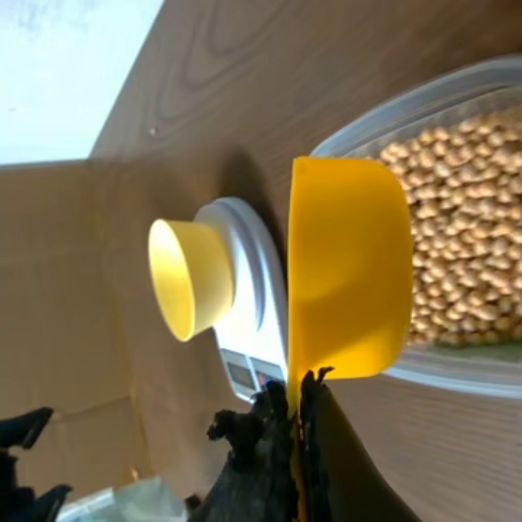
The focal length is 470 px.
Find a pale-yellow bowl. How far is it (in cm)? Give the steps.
Pixel: (190, 260)
Opposite edges: (185, 222), (198, 331)
Span in pixels = sqrt((198 - 185)**2 + (331 - 222)**2) = 110 px
Actual span ~ 10.1 cm
Distance from the camera = focal length * actual span / span in pixels = 470 * 10.1 / 110 = 43.2 cm
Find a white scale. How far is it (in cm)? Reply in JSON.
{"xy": [251, 325], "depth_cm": 43.8}
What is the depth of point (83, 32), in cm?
60.5
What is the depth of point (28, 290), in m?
1.094
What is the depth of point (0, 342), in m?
1.062
